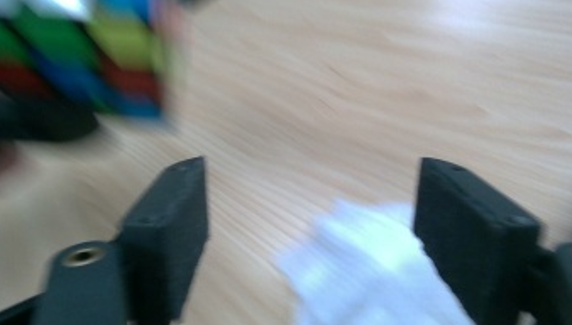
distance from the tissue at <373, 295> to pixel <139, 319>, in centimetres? Around 13.3 centimetres.
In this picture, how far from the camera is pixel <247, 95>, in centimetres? Around 33.3 centimetres.
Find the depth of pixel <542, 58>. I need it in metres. Around 0.268 metres.
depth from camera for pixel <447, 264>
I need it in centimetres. Around 8.6 centimetres.
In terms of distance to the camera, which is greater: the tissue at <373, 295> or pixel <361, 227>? Pixel <361, 227>.
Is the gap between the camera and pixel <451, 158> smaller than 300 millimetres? Yes.
